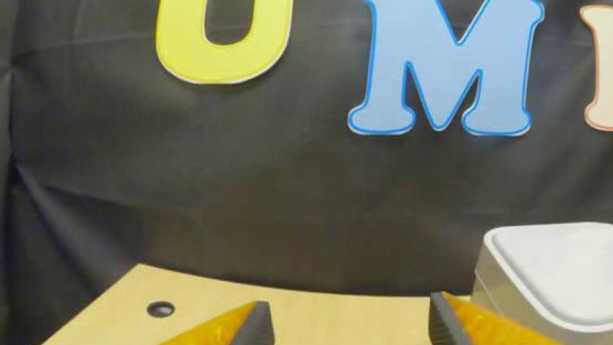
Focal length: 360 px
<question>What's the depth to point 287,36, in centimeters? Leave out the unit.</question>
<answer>64.0</answer>
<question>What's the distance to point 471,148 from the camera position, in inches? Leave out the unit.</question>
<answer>25.1</answer>
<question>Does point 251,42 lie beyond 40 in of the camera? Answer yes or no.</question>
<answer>No</answer>
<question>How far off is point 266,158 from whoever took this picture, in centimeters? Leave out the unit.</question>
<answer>69.6</answer>
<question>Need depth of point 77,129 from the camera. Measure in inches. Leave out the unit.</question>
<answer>29.3</answer>
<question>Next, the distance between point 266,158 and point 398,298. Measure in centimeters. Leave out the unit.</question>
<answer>45.2</answer>
